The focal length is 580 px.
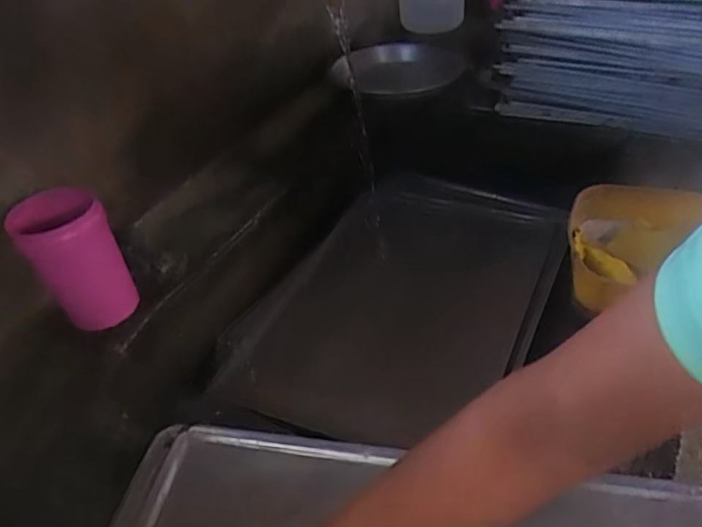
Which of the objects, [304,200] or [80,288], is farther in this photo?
[304,200]

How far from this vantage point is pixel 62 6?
2.186 feet

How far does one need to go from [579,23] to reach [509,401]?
69.8 cm

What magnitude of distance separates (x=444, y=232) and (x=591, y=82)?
1.065 ft

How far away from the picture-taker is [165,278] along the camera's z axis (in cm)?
72.7

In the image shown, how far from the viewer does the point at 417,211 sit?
3.170ft

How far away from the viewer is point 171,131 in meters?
1.113

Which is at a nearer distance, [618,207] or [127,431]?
[127,431]

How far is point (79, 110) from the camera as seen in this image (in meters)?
0.724

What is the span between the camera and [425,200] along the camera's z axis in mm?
955

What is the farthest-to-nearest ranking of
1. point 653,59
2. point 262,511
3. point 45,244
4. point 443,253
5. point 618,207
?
point 443,253 > point 653,59 > point 618,207 > point 45,244 > point 262,511

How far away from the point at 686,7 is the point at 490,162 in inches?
13.38

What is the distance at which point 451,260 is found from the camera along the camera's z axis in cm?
100.5

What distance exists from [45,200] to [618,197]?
0.620 m

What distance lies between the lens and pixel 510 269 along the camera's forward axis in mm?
1017

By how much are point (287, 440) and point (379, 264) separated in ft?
1.725

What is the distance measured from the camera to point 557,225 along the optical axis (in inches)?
33.68

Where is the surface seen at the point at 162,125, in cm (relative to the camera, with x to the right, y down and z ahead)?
(-34.0, -25.0, 108.3)

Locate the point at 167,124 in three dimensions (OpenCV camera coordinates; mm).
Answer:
(-331, -253, 1084)

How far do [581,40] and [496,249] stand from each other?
0.358 m

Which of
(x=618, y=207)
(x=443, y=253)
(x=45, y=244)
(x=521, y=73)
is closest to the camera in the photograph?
(x=45, y=244)

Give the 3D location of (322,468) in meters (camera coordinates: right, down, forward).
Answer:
(-0.023, 0.173, 0.493)

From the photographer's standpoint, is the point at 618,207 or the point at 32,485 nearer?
the point at 32,485
